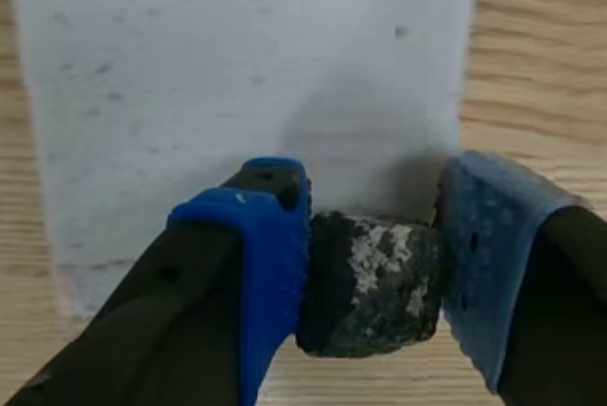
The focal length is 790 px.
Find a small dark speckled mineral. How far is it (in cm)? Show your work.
Position in the image: (372, 301)
Opposite edges: (309, 281), (440, 300)
Size in the image = √((440 − 309)² + (300 − 281)²) = 132 px
Real size ≈ 2.2 cm
Depth = focal length × real size / size in the image = 790 × 2.2 / 132 = 13.2 cm
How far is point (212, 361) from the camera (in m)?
0.102
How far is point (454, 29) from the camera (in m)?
0.104
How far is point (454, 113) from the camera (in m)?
0.111
